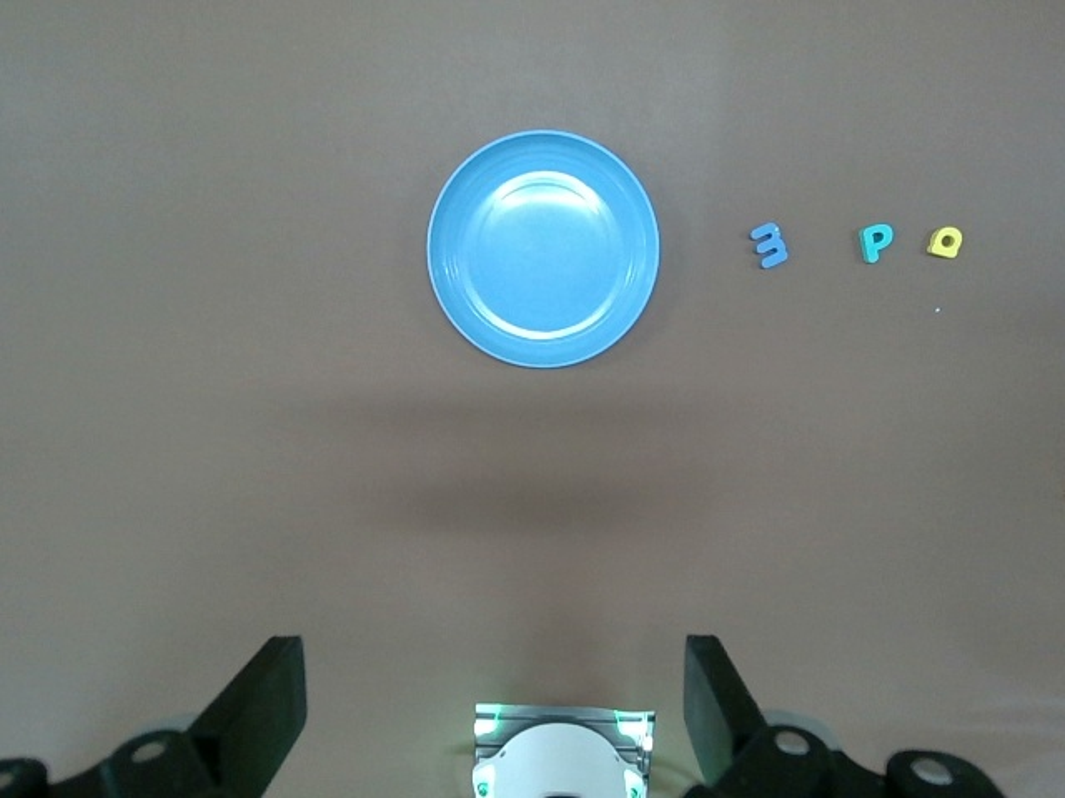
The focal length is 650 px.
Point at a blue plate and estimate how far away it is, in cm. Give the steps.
Pixel: (543, 251)
Edges: (543, 132), (543, 368)
Apparent size = 368 − 132 = 236 px
Actual size ≈ 19.8 cm
Depth = focal length × actual size / apparent size = 650 × 19.8 / 236 = 54.5 cm
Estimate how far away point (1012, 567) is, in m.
0.652
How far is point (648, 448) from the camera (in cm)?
61.6
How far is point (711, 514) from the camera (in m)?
0.634
